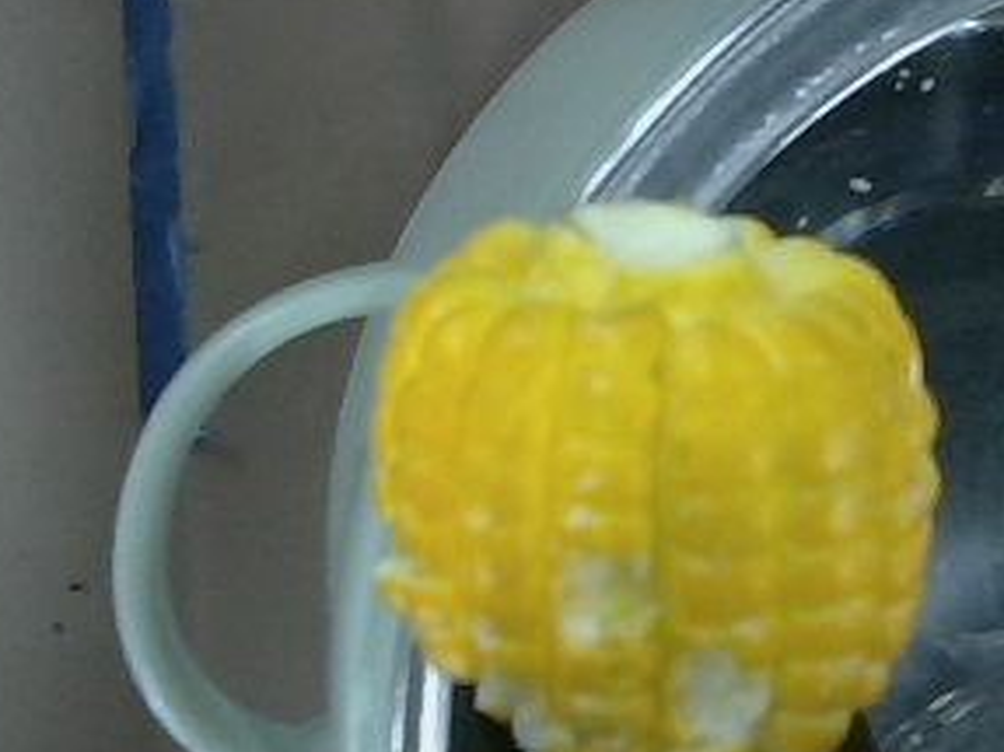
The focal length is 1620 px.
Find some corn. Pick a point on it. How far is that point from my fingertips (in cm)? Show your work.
Where the fingertips would meet: at (642, 735), depth ~ 16.0 cm
Corn: at (659, 417), depth ~ 13.2 cm
Ahead = object depth - fingertip depth = 13.2 - 16.0 = -2.8 cm
Right of the fingertips ~ -0.1 cm
Down from the fingertips ~ -3.6 cm
Straight-line distance = sqrt(ahead**2 + right**2 + down**2) = sqrt((-2.8)**2 + (-0.1)**2 + (-3.6)**2) = 4.6 cm
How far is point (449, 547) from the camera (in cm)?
13.8
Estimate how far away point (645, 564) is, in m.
0.13
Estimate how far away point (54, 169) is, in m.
0.32
